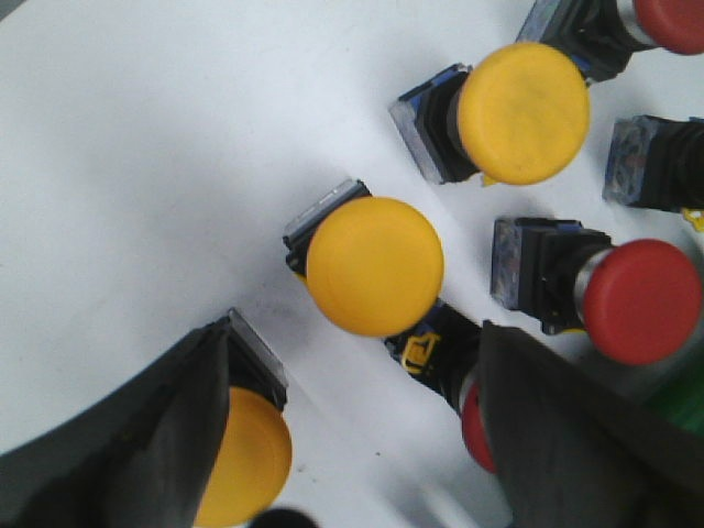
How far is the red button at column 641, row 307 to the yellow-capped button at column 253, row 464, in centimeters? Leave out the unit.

12.1

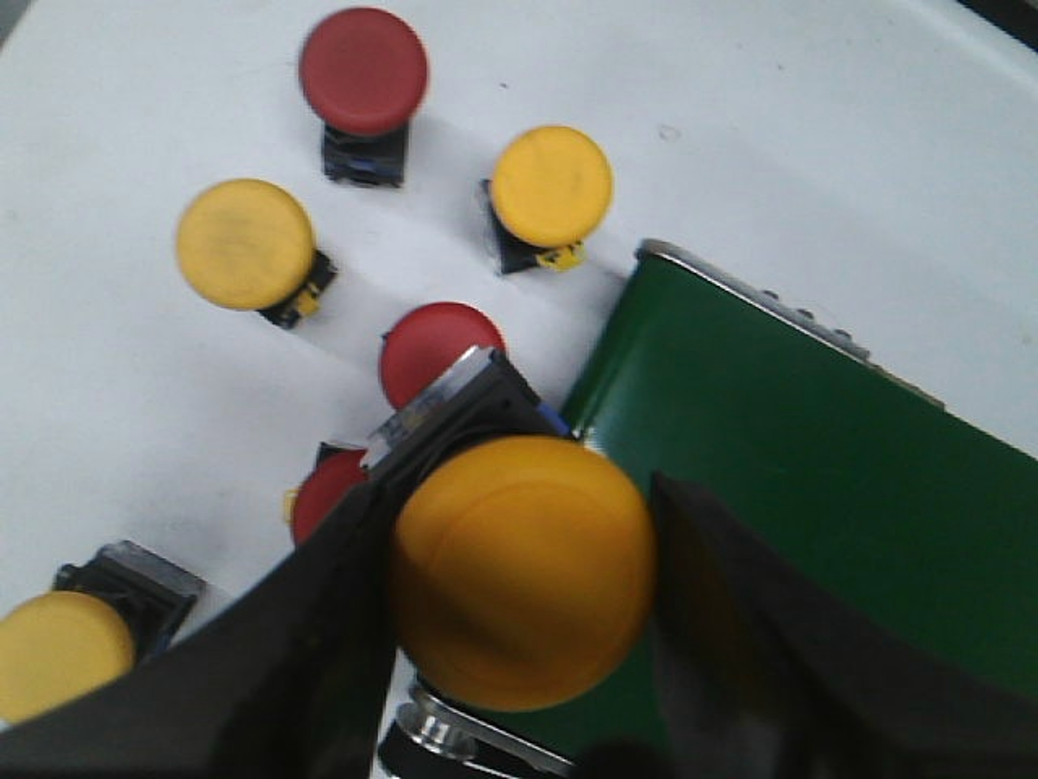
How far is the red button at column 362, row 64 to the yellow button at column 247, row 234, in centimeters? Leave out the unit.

6.0

